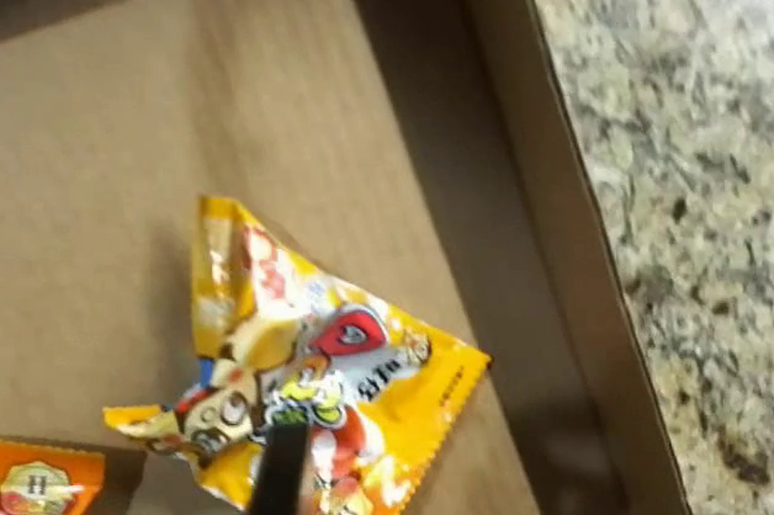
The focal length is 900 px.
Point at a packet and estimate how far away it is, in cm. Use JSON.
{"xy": [321, 359], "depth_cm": 27.9}
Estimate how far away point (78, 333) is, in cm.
28.5
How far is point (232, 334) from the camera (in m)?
0.260
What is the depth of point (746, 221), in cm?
33.0
